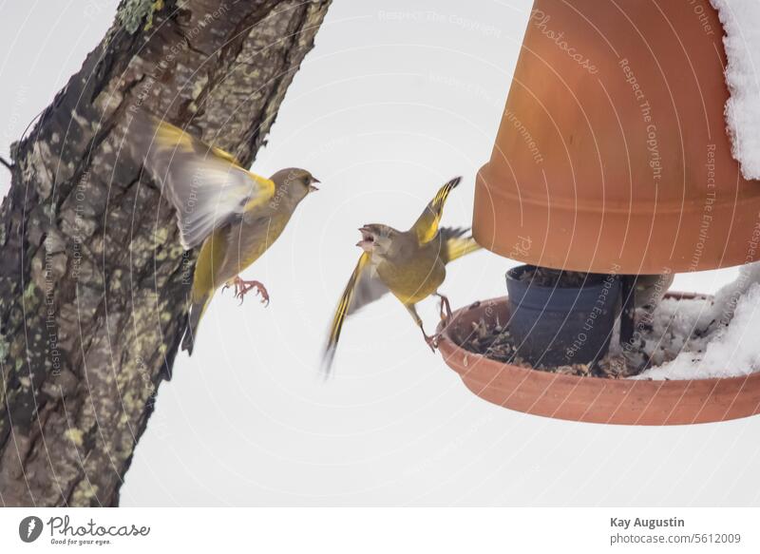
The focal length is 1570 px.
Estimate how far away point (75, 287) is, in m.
1.201
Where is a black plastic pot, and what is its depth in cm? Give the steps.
Pixel: (561, 317)
Edges: (510, 315), (614, 319)
Size in the image = √((614 - 510)² + (319 - 315)²) = 104 px
Actual size ≈ 7.3 cm
Depth = focal length × actual size / size in the image = 1570 × 7.3 / 104 = 110.2 cm
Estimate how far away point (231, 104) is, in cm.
117.9
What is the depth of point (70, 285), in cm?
119.9
